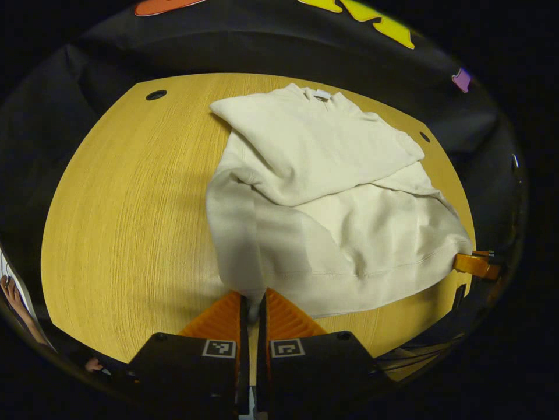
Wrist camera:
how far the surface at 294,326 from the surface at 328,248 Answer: About 10.1 centimeters.
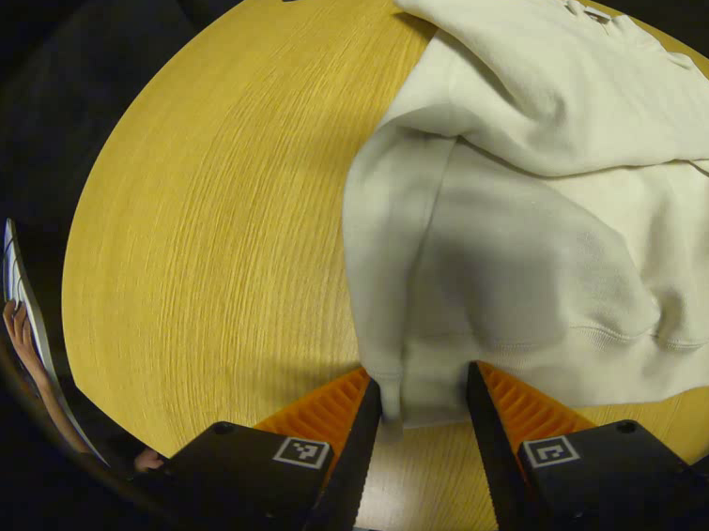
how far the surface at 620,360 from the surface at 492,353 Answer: About 8.6 centimeters.
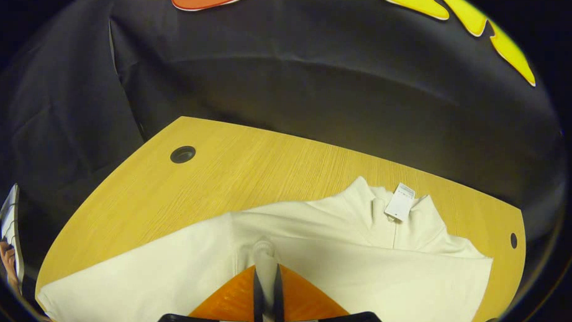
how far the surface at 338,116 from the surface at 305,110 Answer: About 6.7 centimeters.
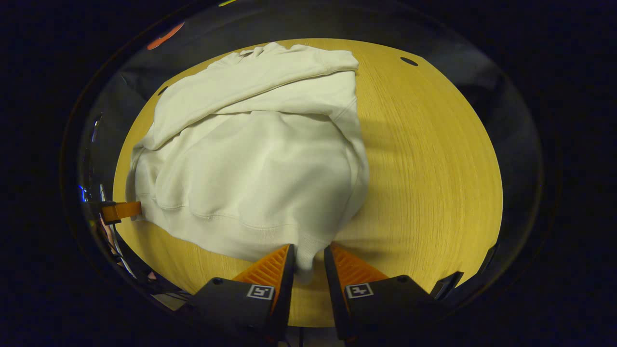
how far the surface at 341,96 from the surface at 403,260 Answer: About 23.2 centimeters.
